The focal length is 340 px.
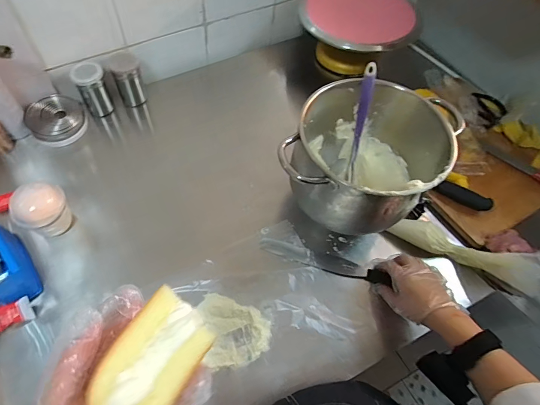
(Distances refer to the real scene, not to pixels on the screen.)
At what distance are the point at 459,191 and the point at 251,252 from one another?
1.413 ft

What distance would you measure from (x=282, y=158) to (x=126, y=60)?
0.461 metres

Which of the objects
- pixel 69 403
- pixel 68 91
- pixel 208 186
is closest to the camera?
pixel 69 403

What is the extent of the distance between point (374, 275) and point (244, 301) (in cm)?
25.0

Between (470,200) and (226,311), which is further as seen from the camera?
(470,200)

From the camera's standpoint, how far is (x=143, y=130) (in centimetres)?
88.0

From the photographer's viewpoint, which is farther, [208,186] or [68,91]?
[208,186]

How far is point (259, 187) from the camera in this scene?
0.827 m

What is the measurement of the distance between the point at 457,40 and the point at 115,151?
922 millimetres

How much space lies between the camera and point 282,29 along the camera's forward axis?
949mm

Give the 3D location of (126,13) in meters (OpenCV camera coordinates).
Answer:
(-0.310, -0.406, 0.698)

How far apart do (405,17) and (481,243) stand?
56.4 centimetres

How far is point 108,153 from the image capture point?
893 mm

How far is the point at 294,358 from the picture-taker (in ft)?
1.842

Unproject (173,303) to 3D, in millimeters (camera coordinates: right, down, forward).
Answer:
(-57, 60, 195)

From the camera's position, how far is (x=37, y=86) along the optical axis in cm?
70.2

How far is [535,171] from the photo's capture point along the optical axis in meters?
0.771

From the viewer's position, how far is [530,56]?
2.308ft

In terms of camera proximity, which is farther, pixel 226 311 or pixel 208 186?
pixel 208 186

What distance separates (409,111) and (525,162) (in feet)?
1.239

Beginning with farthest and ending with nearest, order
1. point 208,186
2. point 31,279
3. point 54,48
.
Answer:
point 208,186, point 54,48, point 31,279

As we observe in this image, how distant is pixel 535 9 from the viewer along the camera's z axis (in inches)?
24.90

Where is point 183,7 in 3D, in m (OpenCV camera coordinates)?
(-0.199, -0.443, 0.754)
